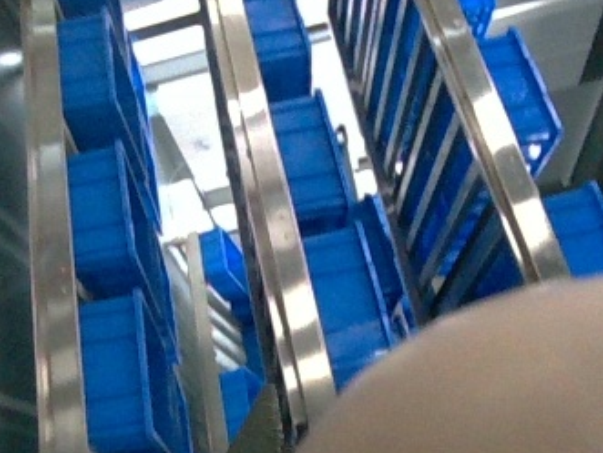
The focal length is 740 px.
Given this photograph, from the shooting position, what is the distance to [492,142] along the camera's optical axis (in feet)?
5.79

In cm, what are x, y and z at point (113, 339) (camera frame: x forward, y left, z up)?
(172.0, 44.7, -26.9)

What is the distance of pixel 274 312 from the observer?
159.0 centimetres

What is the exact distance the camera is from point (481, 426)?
0.07 m

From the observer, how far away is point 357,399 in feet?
0.27

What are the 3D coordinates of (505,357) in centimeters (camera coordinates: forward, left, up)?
(7.5, -2.1, -1.3)

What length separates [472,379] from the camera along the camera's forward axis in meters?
0.07

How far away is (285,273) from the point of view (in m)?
1.69

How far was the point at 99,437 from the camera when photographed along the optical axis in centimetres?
160.8

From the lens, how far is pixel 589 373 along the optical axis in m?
0.07

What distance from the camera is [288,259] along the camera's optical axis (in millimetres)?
1708
